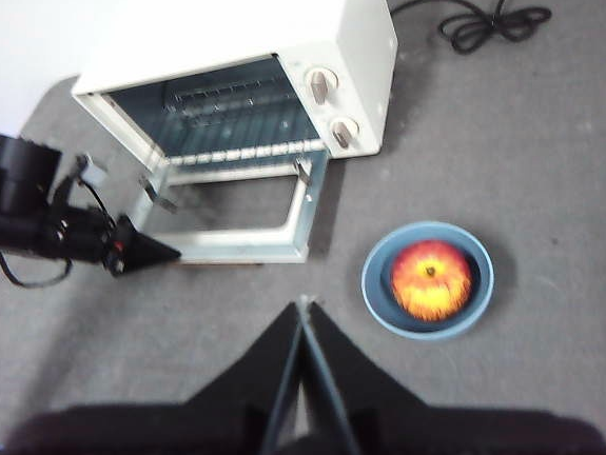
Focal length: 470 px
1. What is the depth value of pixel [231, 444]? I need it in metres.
0.053 metres
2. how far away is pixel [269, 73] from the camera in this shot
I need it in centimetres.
63.6 centimetres
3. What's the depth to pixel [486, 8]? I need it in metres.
0.693 metres
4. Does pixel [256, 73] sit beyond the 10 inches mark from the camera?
Yes
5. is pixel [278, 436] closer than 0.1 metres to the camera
Yes
